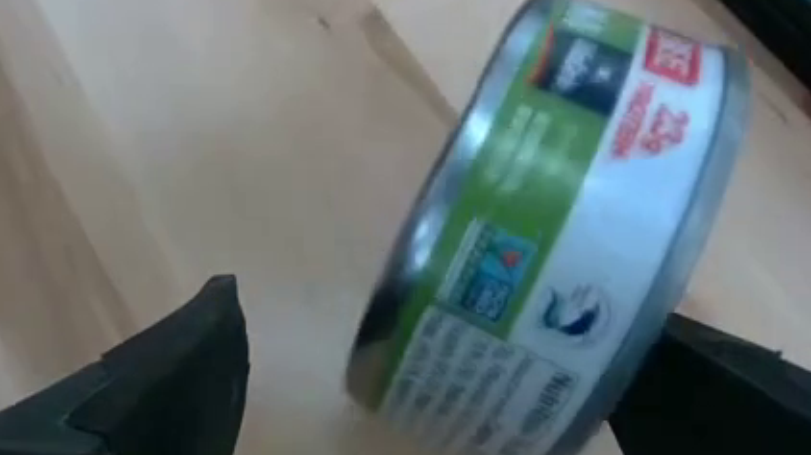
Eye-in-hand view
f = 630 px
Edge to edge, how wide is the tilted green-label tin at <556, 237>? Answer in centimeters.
about 3.6 cm

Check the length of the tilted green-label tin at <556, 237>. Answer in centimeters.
about 7.2 cm

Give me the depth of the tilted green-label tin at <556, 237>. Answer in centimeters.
about 7.8 cm

